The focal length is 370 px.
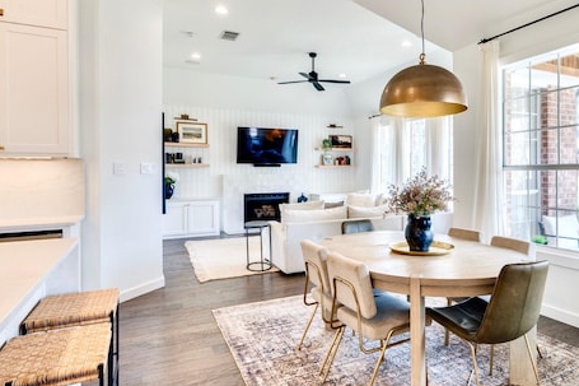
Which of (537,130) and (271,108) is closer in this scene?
(537,130)

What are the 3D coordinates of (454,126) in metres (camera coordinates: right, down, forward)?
(1.99, -0.79, 4.25)

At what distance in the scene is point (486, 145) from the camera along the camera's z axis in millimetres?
3678

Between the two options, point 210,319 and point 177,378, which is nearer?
point 177,378

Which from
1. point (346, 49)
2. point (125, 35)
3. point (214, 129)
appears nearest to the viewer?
point (125, 35)

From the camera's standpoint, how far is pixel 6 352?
63.2 inches

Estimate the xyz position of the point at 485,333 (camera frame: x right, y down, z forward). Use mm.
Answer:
(1018, 724, 1853)

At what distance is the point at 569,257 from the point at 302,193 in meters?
6.32

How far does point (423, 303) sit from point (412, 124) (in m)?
5.65

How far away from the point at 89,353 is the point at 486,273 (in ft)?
6.26

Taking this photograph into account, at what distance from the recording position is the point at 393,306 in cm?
233

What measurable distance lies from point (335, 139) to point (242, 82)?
2609 mm

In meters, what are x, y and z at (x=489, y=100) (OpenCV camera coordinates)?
(2.07, -0.96, 3.63)

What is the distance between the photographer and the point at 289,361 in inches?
106

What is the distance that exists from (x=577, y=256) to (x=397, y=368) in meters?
1.94

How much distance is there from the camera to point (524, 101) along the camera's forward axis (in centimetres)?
359

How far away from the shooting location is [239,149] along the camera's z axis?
27.2 feet

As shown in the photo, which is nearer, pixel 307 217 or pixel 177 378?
pixel 177 378

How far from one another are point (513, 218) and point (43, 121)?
449 cm

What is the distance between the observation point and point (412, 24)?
4130 mm

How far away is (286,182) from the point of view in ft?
28.9

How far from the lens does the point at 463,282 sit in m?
1.89

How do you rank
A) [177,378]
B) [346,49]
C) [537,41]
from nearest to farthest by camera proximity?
[177,378], [537,41], [346,49]
